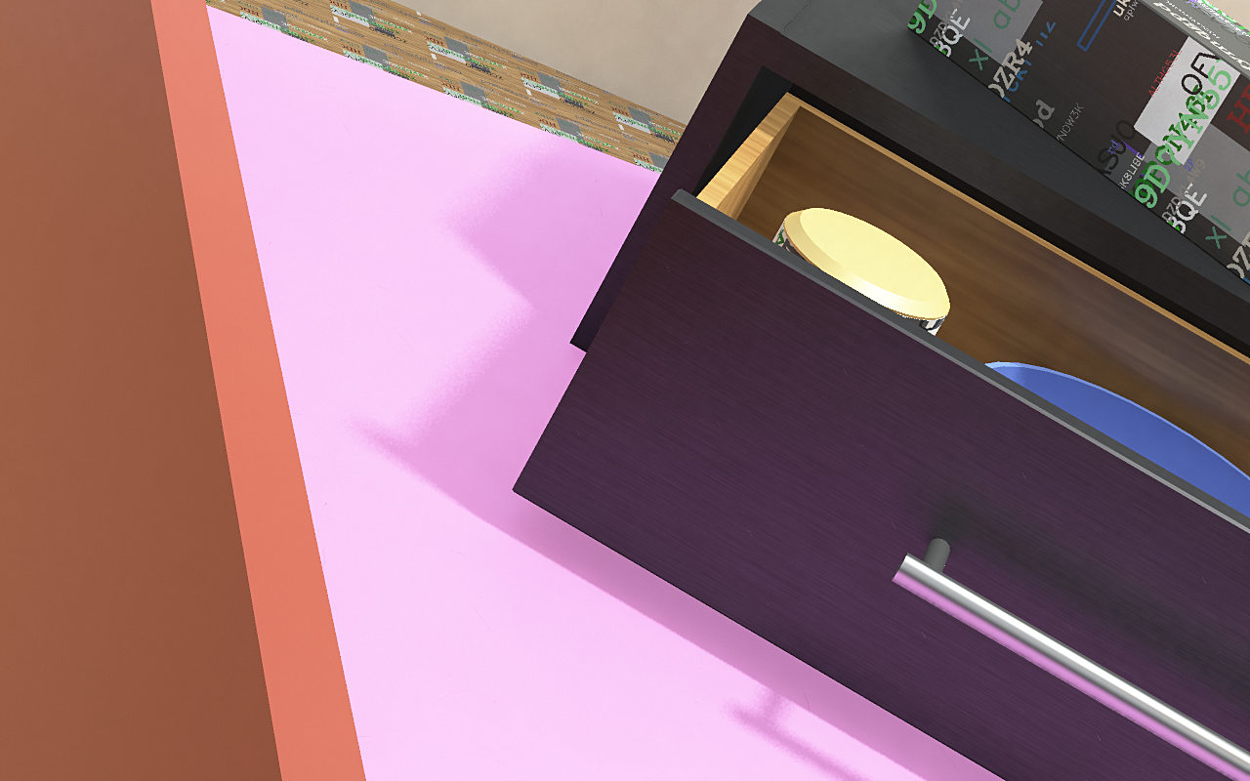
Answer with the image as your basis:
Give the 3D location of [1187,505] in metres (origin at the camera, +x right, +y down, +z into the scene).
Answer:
(0.186, 0.038, 0.986)

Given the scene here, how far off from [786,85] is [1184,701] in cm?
45.6

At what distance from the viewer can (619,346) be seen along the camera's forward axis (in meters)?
1.016

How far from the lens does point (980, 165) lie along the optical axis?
1.154 m

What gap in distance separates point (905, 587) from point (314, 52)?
0.498 meters

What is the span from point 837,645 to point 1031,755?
3.02 inches

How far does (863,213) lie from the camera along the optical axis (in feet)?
4.063

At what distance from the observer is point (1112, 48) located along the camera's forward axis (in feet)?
3.921

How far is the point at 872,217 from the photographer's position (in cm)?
123.8

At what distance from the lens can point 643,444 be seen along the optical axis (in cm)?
102.6

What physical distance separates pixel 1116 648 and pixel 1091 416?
22.6cm

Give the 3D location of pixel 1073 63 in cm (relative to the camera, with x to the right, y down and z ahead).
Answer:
(18.2, -13.3, 120.6)

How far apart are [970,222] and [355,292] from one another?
259 mm

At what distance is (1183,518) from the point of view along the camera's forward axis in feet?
3.239

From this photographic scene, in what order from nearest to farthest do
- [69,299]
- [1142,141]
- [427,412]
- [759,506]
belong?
1. [69,299]
2. [759,506]
3. [427,412]
4. [1142,141]

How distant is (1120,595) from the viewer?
1001 mm

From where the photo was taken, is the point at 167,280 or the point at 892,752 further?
the point at 892,752

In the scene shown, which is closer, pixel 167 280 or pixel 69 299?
pixel 167 280

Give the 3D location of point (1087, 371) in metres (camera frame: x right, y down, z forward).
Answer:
(0.192, -0.008, 1.237)

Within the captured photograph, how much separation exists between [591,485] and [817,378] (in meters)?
0.091

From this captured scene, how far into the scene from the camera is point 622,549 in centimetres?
104.0

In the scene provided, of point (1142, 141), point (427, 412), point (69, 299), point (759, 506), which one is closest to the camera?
point (69, 299)
